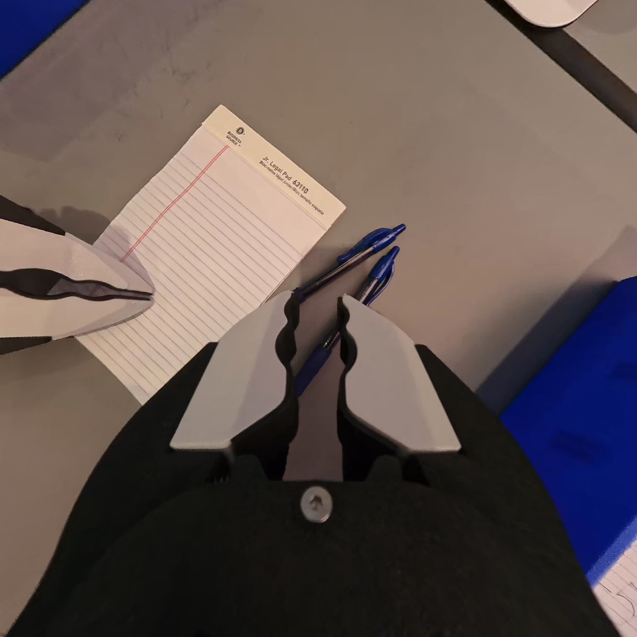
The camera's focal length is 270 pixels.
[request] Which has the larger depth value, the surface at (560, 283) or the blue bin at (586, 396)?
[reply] The surface at (560, 283).
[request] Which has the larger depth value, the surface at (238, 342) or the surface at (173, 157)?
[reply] The surface at (173, 157).
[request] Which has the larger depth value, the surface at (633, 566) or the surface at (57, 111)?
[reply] The surface at (57, 111).
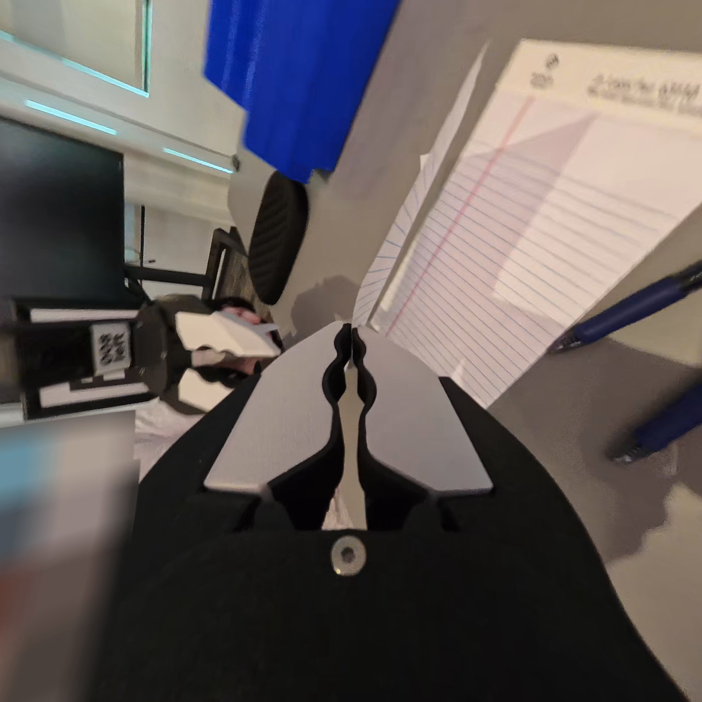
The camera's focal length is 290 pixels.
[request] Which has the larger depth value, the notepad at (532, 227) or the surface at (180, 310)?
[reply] The surface at (180, 310).
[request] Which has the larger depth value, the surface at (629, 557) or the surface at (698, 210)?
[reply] The surface at (629, 557).
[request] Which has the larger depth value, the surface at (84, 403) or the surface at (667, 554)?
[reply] The surface at (84, 403).
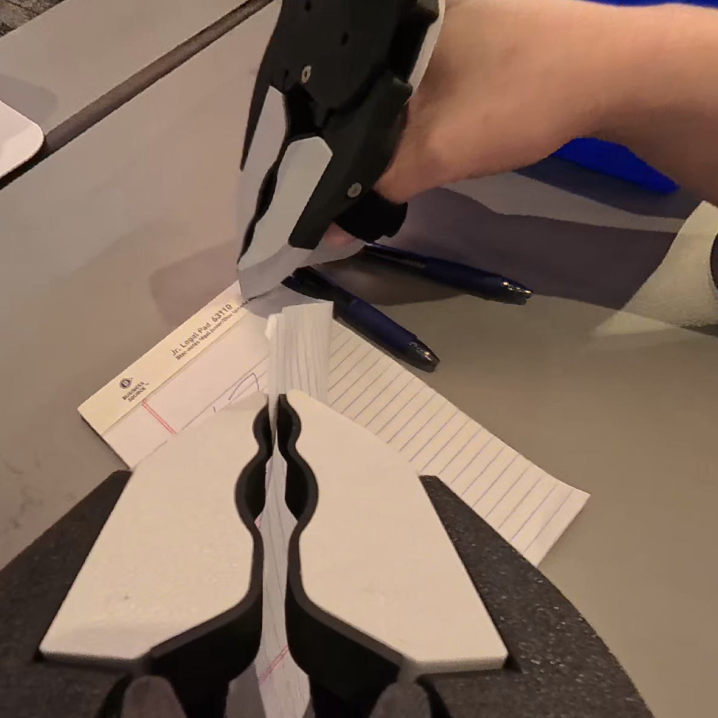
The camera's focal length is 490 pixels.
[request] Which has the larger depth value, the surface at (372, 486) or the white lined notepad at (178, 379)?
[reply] The white lined notepad at (178, 379).
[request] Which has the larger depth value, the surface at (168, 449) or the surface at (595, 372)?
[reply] The surface at (595, 372).
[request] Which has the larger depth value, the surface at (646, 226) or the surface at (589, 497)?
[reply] The surface at (646, 226).
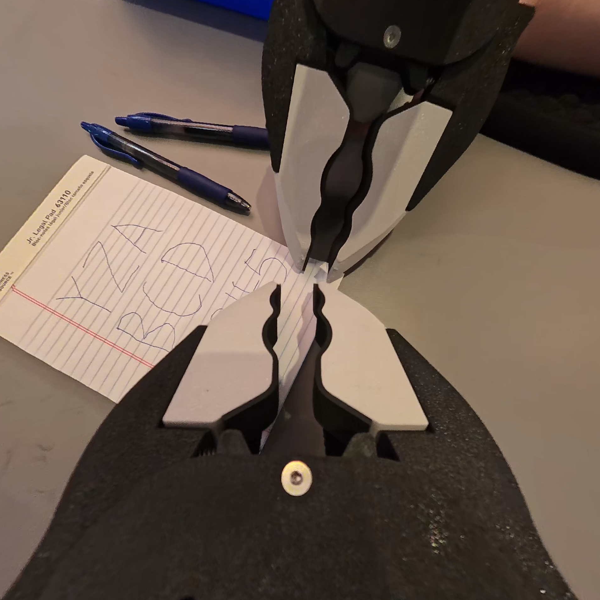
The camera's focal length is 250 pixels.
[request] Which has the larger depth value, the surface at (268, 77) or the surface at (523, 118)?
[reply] The surface at (523, 118).
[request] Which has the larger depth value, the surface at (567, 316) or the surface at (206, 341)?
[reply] The surface at (567, 316).
